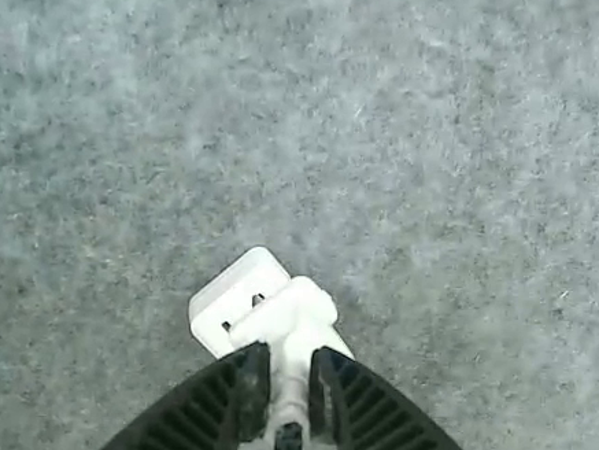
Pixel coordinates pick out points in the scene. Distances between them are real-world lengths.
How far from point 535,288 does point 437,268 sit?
37mm

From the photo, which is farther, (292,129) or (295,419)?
(292,129)

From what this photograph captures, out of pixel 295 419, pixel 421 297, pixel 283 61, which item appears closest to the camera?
pixel 295 419

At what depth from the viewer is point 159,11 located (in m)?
0.17

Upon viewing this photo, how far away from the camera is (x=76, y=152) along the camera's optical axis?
171mm

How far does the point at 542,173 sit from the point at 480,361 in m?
0.07

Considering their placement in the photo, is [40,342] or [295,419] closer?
[295,419]

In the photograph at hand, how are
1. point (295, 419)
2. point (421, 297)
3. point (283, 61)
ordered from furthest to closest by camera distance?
point (421, 297), point (283, 61), point (295, 419)

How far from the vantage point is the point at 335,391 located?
117mm

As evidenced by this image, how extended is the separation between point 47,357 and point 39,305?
0.053ft

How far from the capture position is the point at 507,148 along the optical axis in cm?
19.3

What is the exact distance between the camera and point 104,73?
168 millimetres

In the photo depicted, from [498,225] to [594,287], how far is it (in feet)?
0.15

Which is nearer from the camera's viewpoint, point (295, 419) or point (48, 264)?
point (295, 419)

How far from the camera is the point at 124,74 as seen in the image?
6.64 inches

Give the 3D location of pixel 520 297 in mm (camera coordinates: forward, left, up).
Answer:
(206, -75, -24)

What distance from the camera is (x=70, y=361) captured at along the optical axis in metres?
0.18

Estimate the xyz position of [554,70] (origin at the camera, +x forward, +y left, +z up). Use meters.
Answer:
(0.190, -0.078, 0.047)

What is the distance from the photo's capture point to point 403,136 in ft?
0.61

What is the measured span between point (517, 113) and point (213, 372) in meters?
0.13

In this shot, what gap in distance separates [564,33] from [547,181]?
0.147 ft

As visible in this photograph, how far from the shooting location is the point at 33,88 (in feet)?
0.54

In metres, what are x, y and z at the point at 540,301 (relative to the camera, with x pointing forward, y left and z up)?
(0.208, -0.083, -0.026)
